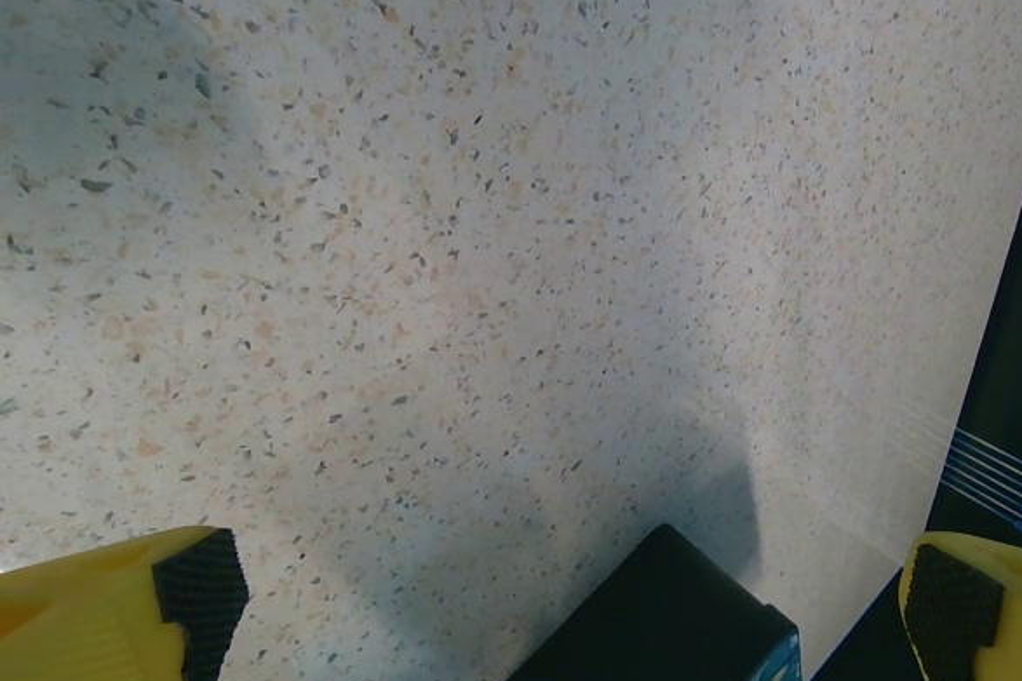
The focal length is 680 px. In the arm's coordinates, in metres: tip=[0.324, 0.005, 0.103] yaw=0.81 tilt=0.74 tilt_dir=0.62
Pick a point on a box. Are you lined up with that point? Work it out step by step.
Box: pixel (643, 648)
Where the gripper would land if lowered straight down: (291, 291)
Offset right in the picture ≈ 0.093 m
Offset up in the picture ≈ -0.206 m
Picture right, in the arm's axes = (cos(yaw), sin(yaw)) = (cos(0.81), sin(0.81)) = (0.689, 0.724)
Picture up, in the arm's axes = (-sin(yaw), cos(yaw)) = (-0.724, 0.689)
Move = offset right · picture right + offset up · picture up = 0.093 · (0.689, 0.724) + (-0.206) · (-0.724, 0.689) = (0.213, -0.075) m
New position = tip + move = (0.324, 0.005) + (0.213, -0.075) = (0.537, -0.070) m
Length of the move = √(0.213² + (-0.075)²) = 0.226 m
Lined up (within 0.02 m)? 0.226 ≥ 0.02, so no
